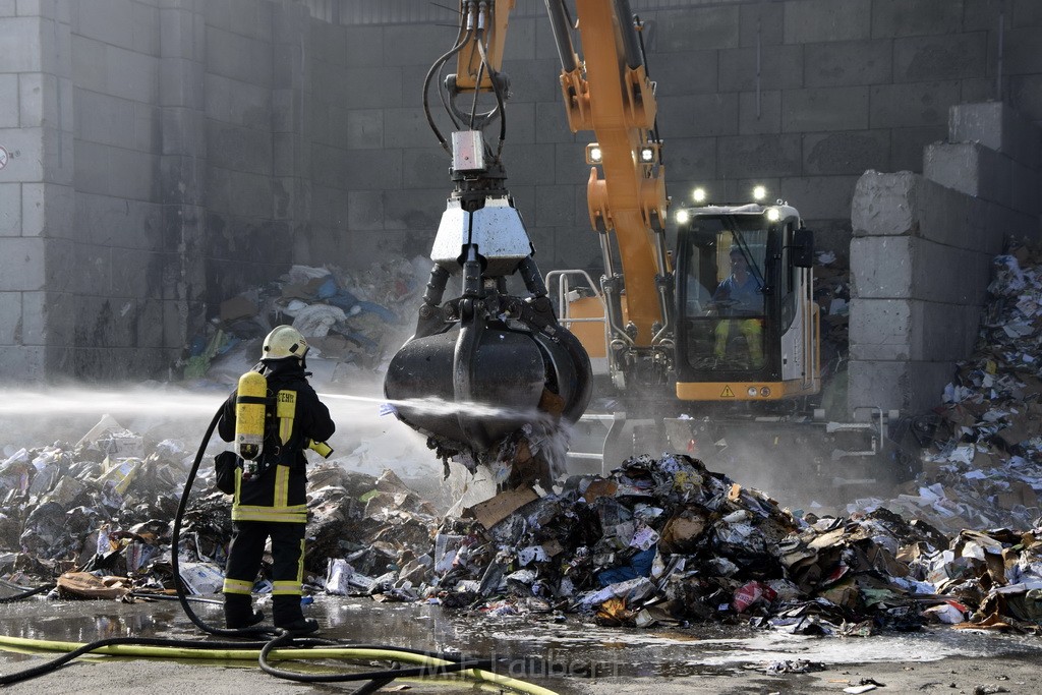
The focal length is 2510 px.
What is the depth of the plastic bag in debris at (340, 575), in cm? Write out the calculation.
Endpoints: (342, 559), (336, 595)
True span: about 23.7 cm
Span in the image = sqrt((342 - 336)^2 + (595 - 559)^2) = 36 px
Distance = focal length * true span / span in the image = 2510 * 23.7 / 36 = 1652.4 cm
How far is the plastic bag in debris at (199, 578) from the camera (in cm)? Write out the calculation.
Endpoints: (180, 574), (223, 574)
True span: about 27.4 cm
Span in the image = 223 - 180 = 43 px
Distance = focal length * true span / span in the image = 2510 * 27.4 / 43 = 1599.4 cm
